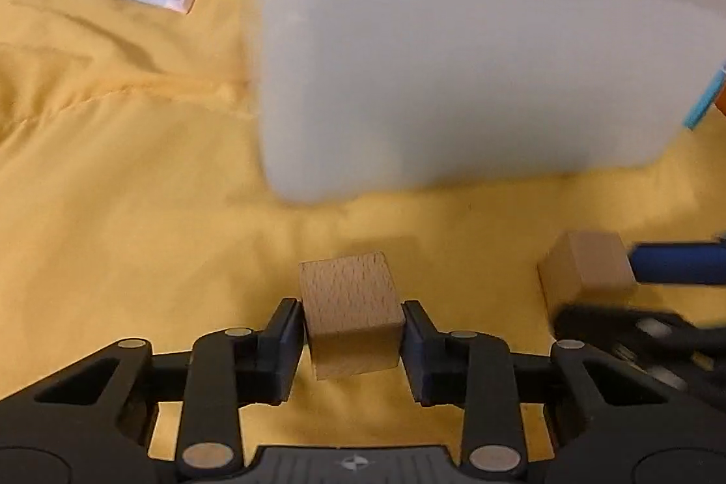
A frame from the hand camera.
> Turning the image 90 degrees counterclockwise, in which half would the white bin at pixel (x=481, y=51) land, top or bottom?
Top.
> To centre the white bin at pixel (x=481, y=51) in the next shot, should the wrist yaw left or right?
Right.
